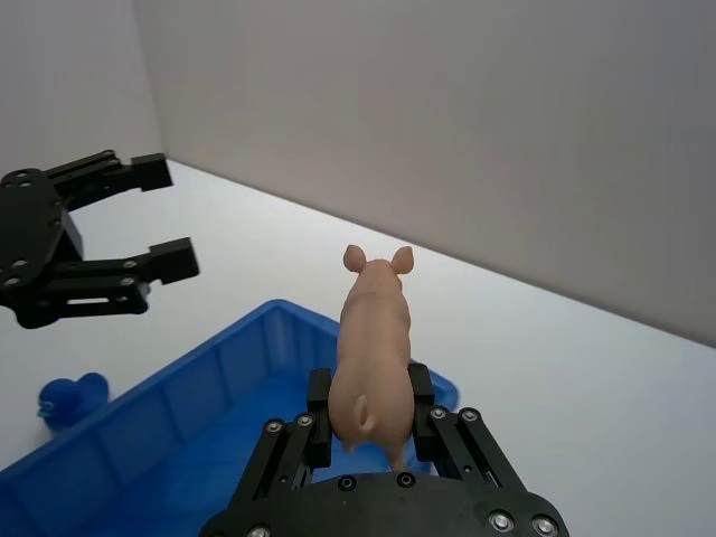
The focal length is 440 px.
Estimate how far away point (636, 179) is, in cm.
41.3
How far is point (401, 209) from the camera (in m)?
0.61
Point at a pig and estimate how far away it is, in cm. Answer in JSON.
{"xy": [371, 405], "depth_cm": 14.7}
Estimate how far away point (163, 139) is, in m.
0.91
